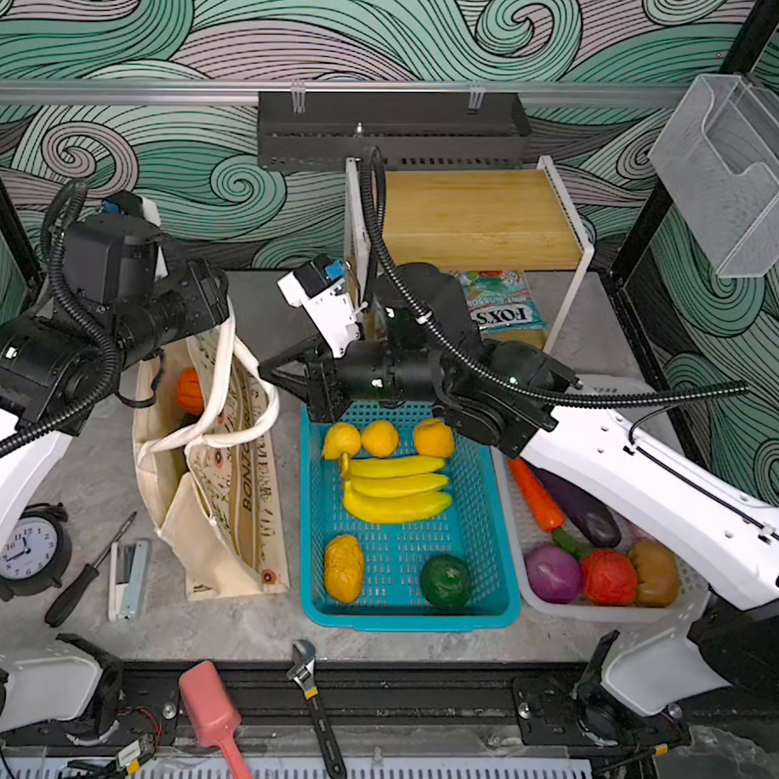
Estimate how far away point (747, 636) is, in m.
0.42
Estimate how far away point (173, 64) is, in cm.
95.3
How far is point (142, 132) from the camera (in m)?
1.04
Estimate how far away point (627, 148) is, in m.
1.07
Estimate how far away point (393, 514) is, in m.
0.89
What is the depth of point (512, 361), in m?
0.49
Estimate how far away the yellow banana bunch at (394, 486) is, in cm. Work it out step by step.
Actual size ≈ 15.1 cm
Endpoints: (342, 486), (445, 486)
Size in the image = 445 - 342 = 103 px
Focal length ≈ 620 px
Distance from the camera = focal length · actual size / size in the image = 620 · 15.1 / 103 = 90.9 cm
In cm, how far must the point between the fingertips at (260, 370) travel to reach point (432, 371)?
19.3
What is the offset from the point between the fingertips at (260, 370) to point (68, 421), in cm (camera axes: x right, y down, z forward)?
-11.0, 1.5, -24.0
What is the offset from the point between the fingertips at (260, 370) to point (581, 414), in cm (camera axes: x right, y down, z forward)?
25.4, 1.9, -17.7
